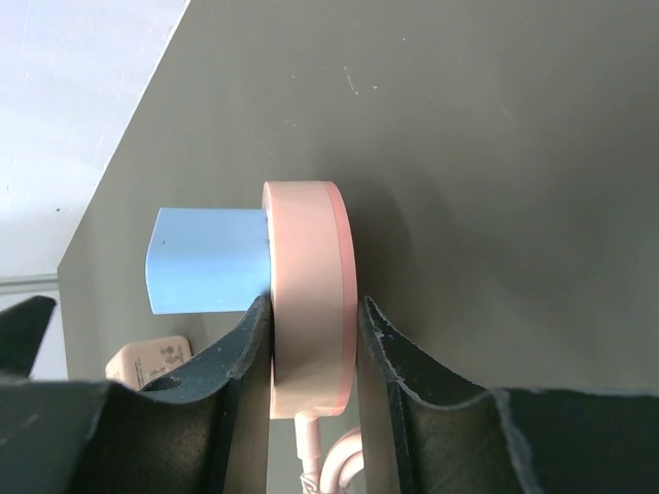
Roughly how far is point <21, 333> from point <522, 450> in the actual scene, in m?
0.316 metres
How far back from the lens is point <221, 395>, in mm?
67 millimetres
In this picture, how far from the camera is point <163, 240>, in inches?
5.9 inches
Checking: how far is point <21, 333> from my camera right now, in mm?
259 millimetres
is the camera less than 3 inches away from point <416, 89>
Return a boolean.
false
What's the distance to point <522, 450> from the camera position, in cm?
3.1 centimetres
